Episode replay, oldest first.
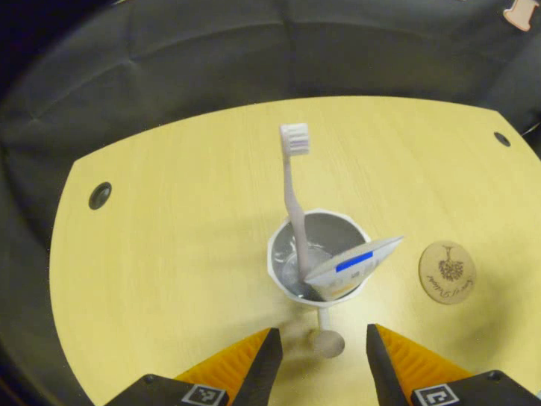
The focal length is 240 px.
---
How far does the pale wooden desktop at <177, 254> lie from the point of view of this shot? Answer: Approximately 28 cm
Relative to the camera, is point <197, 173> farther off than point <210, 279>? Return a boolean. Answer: True
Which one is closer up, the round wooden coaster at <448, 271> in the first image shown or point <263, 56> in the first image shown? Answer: The round wooden coaster at <448, 271> in the first image shown
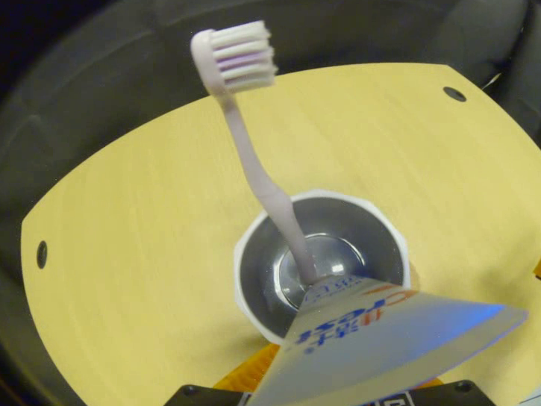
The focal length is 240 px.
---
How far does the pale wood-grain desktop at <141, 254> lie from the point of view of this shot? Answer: Approximately 24 cm
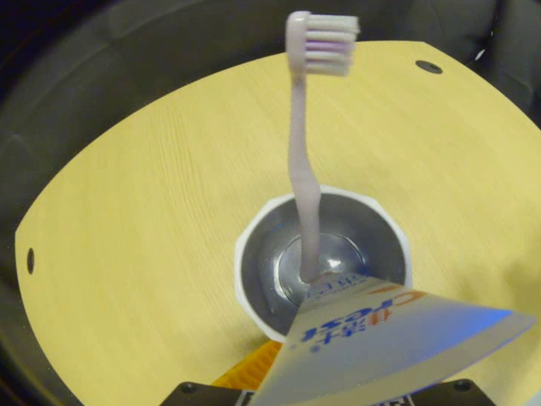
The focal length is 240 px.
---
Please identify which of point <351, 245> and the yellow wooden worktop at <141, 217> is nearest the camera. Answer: Point <351, 245>
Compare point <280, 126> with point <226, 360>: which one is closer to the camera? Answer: Point <226, 360>
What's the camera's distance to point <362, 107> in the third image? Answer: Approximately 26 cm
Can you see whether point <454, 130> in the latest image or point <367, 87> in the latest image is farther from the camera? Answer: Point <367, 87> in the latest image
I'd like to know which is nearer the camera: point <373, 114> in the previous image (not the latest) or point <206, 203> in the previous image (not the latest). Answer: Point <206, 203> in the previous image (not the latest)
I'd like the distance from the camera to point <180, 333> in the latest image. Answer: Approximately 17 cm
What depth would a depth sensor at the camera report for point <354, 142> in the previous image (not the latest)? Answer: Approximately 28 cm
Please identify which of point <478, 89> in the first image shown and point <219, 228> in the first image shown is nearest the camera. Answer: Point <219, 228> in the first image shown
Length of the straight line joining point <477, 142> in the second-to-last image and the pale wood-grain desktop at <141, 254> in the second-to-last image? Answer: Approximately 51 cm
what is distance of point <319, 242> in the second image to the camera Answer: Approximately 17 cm
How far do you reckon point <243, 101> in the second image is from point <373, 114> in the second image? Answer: Approximately 19 cm
